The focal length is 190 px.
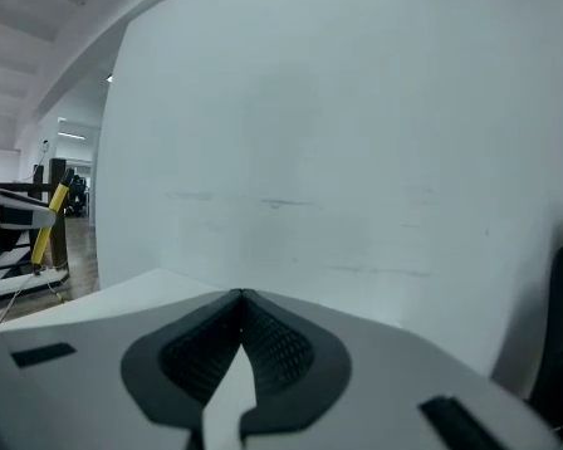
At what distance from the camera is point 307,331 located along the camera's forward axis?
74 mm

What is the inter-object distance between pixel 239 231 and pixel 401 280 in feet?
1.52

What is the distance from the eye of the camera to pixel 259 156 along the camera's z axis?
1.673 ft

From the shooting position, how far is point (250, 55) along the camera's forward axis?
1.535 feet

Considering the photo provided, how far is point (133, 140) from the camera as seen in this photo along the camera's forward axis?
61.4 centimetres

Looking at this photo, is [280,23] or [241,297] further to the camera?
[280,23]

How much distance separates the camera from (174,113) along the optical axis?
1.815 ft

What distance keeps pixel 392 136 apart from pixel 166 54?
0.94 m

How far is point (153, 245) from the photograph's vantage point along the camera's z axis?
64.4 centimetres

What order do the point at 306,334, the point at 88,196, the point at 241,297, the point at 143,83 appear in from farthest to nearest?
1. the point at 88,196
2. the point at 143,83
3. the point at 241,297
4. the point at 306,334

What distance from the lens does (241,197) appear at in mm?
537

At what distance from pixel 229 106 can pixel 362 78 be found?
402mm

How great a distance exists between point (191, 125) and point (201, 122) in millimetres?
44

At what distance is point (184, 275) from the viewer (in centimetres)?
62.1

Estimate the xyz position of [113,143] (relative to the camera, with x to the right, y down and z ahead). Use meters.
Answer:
(-0.820, -0.387, 0.653)

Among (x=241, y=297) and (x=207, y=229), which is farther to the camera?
(x=207, y=229)

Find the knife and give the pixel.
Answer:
[234, 399]

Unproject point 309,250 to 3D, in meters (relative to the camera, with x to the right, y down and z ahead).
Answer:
(0.075, 0.068, 0.515)
